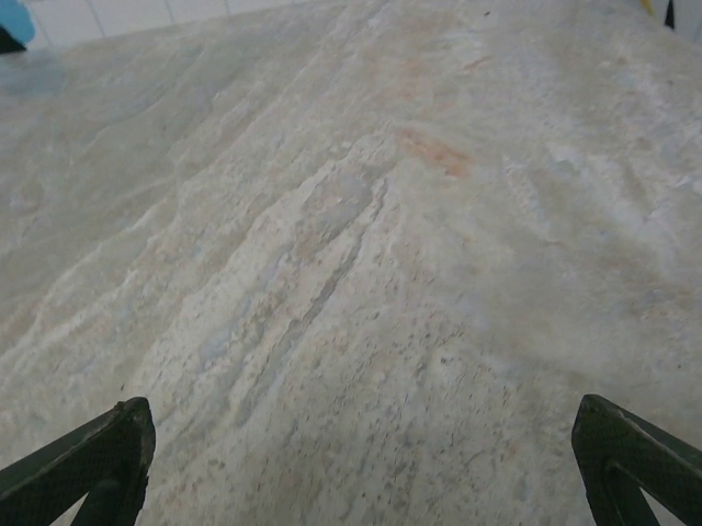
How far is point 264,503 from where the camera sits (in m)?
0.120

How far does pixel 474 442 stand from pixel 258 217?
13.7cm

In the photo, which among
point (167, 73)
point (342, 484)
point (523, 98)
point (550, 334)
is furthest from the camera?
point (167, 73)

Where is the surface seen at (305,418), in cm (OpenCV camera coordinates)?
(-1.6, 4.9, 13.6)

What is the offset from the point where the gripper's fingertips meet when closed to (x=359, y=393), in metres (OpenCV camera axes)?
(-0.001, 0.007, 0.044)

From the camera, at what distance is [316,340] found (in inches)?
6.10

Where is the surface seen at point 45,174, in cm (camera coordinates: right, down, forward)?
(-19.1, -5.5, 26.2)

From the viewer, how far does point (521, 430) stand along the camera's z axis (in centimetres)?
12.5

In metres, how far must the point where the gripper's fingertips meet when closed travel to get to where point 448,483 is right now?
0.042

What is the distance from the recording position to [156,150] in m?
0.263

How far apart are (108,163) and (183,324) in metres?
0.151

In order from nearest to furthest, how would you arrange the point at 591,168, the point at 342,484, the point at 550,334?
the point at 342,484 → the point at 550,334 → the point at 591,168

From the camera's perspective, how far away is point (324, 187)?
21.6 cm

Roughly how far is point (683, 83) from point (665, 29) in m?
0.079

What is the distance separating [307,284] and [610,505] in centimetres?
12.1

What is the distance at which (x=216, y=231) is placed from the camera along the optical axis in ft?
0.666

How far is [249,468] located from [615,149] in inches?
8.32

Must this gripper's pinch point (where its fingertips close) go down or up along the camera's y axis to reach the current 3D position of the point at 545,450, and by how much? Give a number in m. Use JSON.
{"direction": "down", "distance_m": 0.018}

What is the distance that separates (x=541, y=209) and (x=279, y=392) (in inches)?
5.19

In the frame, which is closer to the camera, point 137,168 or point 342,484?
point 342,484

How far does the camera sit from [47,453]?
68 millimetres

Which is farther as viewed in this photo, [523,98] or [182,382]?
[523,98]

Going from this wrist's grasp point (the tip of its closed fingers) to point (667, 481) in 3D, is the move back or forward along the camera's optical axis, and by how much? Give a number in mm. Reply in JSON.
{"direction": "back", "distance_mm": 28}

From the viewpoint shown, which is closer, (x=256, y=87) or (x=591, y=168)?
(x=591, y=168)

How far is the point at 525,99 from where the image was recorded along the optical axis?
248 mm

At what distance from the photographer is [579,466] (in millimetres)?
92

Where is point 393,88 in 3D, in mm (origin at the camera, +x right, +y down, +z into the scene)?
(25, -114, 278)
